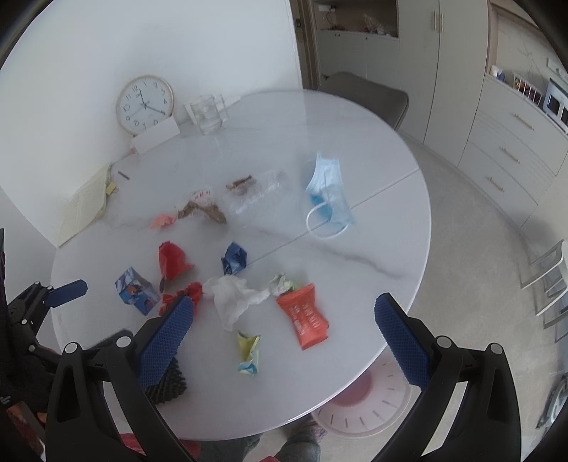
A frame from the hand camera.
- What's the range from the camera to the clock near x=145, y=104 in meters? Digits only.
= 0.630
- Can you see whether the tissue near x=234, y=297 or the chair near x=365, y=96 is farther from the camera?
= chair
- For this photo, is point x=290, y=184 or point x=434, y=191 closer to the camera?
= point x=290, y=184
